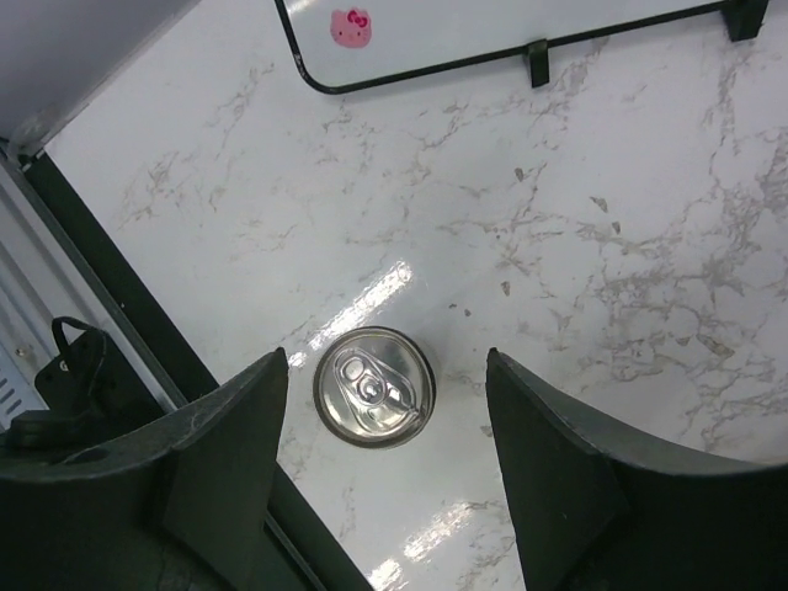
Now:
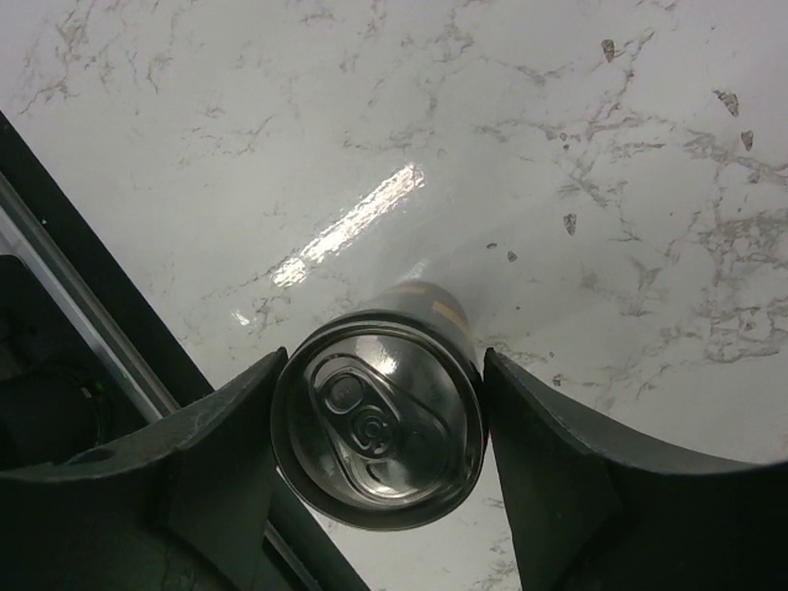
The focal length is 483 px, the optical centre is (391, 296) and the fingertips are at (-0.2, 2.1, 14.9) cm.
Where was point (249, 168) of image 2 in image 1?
[279, 259]
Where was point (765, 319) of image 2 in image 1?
[648, 348]
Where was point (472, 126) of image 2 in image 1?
[433, 225]
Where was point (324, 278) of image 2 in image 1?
[333, 336]
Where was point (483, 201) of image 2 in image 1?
[444, 275]
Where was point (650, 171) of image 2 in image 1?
[556, 250]
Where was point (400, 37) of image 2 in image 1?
[382, 171]
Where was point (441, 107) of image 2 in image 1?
[412, 214]
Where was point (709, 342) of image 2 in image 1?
[613, 367]
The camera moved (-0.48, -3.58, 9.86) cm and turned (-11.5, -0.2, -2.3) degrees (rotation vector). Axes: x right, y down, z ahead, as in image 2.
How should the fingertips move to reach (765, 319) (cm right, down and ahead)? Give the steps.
Match in image 1: (648, 348)
Lens distortion: small
With the camera's turn undone = (648, 348) rotated by (11.5, 0.2, 2.3) degrees = (649, 261)
Parallax in x = 649 - 765 = -116 px
Pixels from centre = 649 - 391 = 258 px
Depth = (focal length * move right - pixels from centre * move ahead) / parallax = (483 * (-0.48) - 258 * 9.86) / (-116) = (-231.84 - 2543.88) / (-116) = -2775.72 / (-116) = 23.9 cm
Right of the camera ~ 18.7 cm
Down from the camera ~ 1.1 cm
From the fingertips = (right, down, depth) - fingertips = (18.7, 1.1, 23.9) - (-0.2, 2.1, 14.9) = (18.9, -1.0, 9.0) cm
Between the fingers? no
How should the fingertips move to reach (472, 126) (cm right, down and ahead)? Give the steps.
Match in image 1: (433, 225)
Lens distortion: small
With the camera's turn undone = (433, 225) rotated by (11.5, 0.2, 2.3) degrees = (442, 123)
Parallax in x = 442 - 472 = -30 px
Pixels from centre = 442 - 391 = 51 px
Depth = (focal length * move right - pixels from centre * move ahead) / parallax = (483 * (-0.48) - 51 * 9.86) / (-30) = (-231.84 - 502.86) / (-30) = -734.7 / (-30) = 24.5 cm
Right of the camera = (x - centre x) * depth / focal length = (472 - 391) * 24.5 / 483 = 4.1 cm
Down from the camera = (y - centre y) * depth / focal length = (126 - 296) * 24.5 / 483 = -8.6 cm
From the fingertips = (right, down, depth) - fingertips = (4.1, -8.6, 24.5) - (-0.2, 2.1, 14.9) = (4.3, -10.7, 9.6) cm
Between the fingers? no
